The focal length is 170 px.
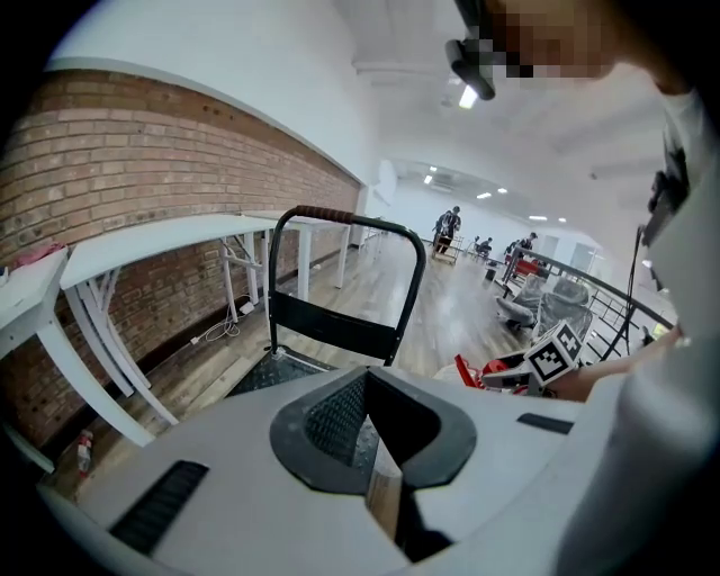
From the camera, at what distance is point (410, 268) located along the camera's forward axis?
3117 mm

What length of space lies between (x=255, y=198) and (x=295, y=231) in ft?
2.131

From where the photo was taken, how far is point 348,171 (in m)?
2.206

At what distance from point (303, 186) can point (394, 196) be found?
13.319 ft

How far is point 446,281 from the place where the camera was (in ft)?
9.165

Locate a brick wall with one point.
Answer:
[114, 169]

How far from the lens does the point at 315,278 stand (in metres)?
1.997

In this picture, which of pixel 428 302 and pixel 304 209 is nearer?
pixel 304 209

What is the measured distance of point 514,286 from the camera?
9.606 ft

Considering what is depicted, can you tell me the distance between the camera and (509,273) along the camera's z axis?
3.189m

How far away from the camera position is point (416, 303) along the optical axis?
188.6 cm

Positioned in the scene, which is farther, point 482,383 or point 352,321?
point 352,321

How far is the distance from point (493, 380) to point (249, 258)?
1.064 meters

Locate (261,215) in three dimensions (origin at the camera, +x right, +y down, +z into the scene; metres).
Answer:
(-0.654, -0.464, 0.956)

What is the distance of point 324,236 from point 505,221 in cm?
525.4

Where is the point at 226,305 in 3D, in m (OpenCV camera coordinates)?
(-1.018, 0.138, 1.070)

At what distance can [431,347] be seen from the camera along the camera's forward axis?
4.060 feet

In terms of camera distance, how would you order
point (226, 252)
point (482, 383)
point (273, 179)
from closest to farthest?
point (482, 383)
point (226, 252)
point (273, 179)
